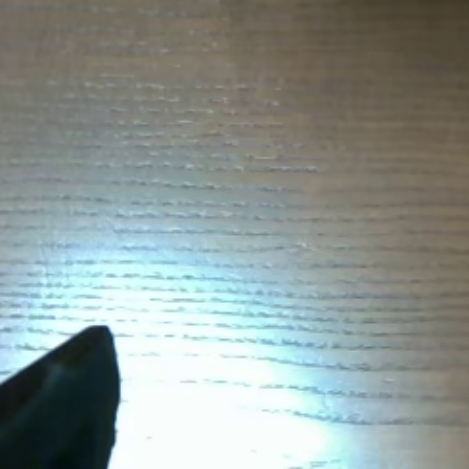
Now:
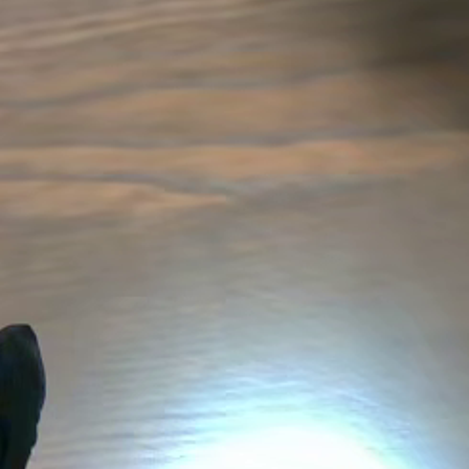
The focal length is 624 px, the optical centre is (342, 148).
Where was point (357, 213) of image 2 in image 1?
out of view
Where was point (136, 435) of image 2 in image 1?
[109, 200]
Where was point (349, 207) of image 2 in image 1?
out of view
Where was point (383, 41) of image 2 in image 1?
out of view
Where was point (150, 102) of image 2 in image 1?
out of view
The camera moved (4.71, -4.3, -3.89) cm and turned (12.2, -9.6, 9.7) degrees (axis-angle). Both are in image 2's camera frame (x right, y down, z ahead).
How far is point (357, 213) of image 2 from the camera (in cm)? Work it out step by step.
Match in image 1: out of view, so can't triangulate
Depth: about 25.0 cm
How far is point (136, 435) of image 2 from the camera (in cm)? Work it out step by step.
Match in image 1: (109, 200)
Lens distortion: small
Without the rotation = (109, 200) rotated by (-12.2, 9.6, -9.7) degrees = (237, 363)
Parallax in x = 237 - 136 = 101 px
Pixels from centre = 237 - 342 = -105 px
Depth = (focal length * move right - pixels from centre * move ahead) / parallax = (624 * 4.71 - (-105) * (-3.89)) / 101 = (2939.04 - 408.45) / 101 = 2530.59 / 101 = 25.1 cm
